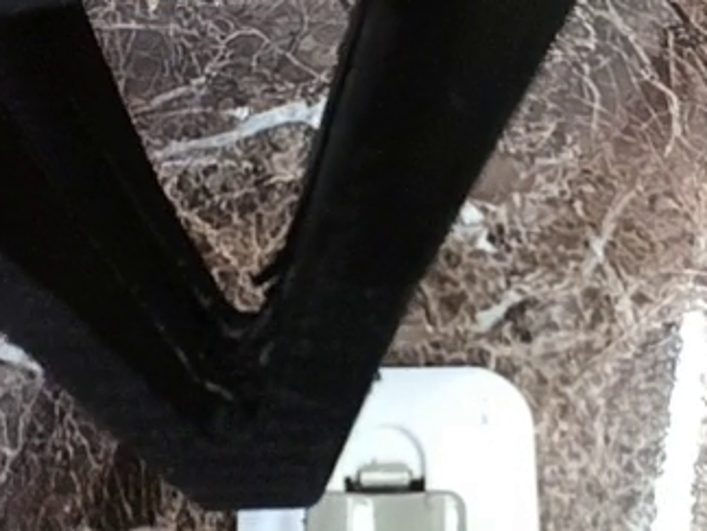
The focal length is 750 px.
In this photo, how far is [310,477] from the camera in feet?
0.258

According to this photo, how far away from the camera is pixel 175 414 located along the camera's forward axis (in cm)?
7.1

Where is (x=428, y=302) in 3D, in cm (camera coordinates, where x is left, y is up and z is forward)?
(-1.5, -0.7, 14.5)

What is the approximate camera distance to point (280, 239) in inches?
6.04

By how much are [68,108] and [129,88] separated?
0.373ft

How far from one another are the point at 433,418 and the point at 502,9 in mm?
85

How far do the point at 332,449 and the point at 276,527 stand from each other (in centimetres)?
4.5

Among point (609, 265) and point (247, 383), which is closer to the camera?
point (247, 383)

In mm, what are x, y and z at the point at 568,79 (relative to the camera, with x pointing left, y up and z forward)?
(-49, 43, 165)

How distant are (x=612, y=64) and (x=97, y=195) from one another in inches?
5.33

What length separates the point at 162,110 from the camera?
0.172 metres

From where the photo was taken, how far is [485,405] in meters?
0.117

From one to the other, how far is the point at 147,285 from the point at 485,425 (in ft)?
0.210

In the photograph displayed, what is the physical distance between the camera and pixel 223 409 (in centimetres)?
7.6

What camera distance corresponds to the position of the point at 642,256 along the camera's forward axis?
5.71 inches

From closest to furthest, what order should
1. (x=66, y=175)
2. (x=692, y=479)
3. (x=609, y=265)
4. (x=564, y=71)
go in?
(x=66, y=175)
(x=692, y=479)
(x=609, y=265)
(x=564, y=71)

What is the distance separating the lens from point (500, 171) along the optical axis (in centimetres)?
15.6

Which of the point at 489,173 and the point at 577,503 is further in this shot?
the point at 489,173

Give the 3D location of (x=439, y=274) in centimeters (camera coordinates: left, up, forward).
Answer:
(-1.7, -0.2, 14.7)

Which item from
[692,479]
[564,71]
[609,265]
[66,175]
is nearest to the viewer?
[66,175]

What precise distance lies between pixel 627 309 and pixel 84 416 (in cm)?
11.0

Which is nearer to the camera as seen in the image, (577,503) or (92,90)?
(92,90)

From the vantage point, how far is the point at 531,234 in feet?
0.490
